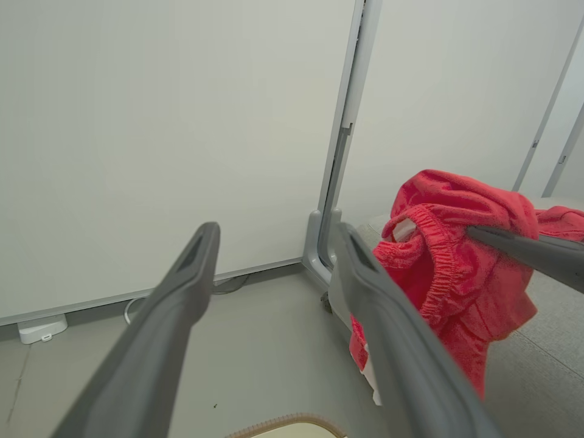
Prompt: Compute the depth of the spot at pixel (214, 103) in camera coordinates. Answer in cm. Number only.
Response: 61.5

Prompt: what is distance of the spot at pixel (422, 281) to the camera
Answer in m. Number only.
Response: 0.232

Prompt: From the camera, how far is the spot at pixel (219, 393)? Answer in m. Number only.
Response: 0.604

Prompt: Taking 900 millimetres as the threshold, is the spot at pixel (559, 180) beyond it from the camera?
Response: yes

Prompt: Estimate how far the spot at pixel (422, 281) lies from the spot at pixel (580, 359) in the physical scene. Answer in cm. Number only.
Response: 27.8

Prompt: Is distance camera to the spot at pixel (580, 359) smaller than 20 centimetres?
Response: no

